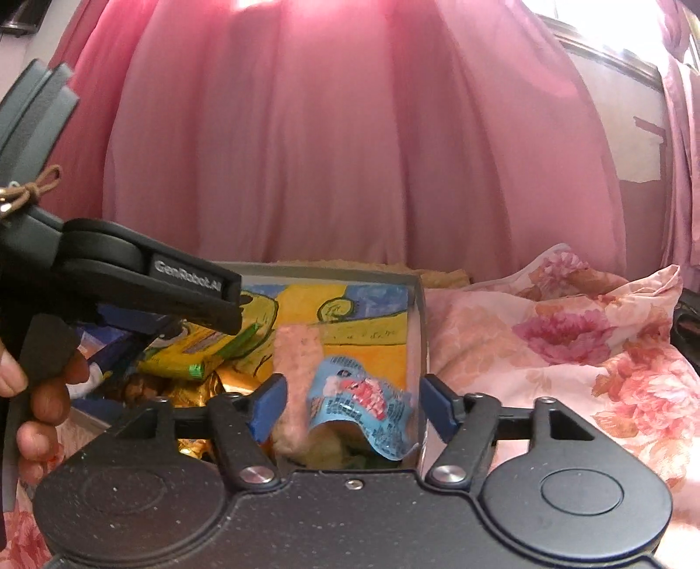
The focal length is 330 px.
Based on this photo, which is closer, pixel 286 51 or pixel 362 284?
pixel 362 284

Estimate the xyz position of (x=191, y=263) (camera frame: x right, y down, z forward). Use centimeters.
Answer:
(-6.2, -1.5, 11.4)

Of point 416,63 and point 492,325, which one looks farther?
point 416,63

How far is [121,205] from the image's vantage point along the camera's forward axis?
47.0 centimetres

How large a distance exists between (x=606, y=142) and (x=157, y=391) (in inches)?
18.35

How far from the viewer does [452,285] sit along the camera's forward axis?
1.606ft

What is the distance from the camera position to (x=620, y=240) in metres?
0.269

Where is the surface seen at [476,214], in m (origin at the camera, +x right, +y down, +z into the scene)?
(0.188, -0.135, 0.464)

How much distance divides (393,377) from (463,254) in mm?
328

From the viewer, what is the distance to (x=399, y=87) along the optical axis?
1.360ft

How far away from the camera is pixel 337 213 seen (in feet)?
1.670

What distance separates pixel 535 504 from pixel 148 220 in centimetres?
64.5

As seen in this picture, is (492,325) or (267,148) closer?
(492,325)

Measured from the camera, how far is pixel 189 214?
0.549 meters

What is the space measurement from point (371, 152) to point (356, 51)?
16.8 centimetres

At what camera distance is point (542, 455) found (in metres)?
0.056

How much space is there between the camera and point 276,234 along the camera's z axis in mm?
550

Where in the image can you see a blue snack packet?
(362,407)
